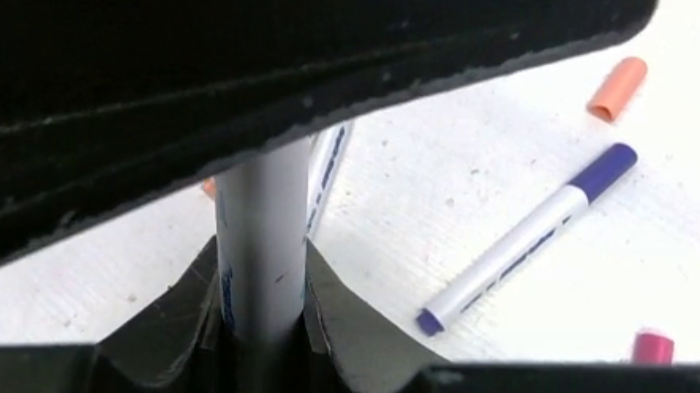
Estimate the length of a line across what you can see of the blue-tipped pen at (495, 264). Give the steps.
Real size ≈ 12.4 cm
Endpoints: (421, 329), (631, 147)
Apparent size = √((631 - 421)² + (329 - 147)²) = 278 px
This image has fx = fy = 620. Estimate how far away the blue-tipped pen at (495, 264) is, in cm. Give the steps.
Depth = focal length · real size / apparent size = 620 · 12.4 / 278 = 27.7 cm
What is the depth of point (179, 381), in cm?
6.6
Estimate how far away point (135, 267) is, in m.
0.314
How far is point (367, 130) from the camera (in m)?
0.310
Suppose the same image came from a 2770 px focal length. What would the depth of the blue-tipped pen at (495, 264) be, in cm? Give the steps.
Depth = focal length · real size / apparent size = 2770 · 12.4 / 278 = 123.6 cm
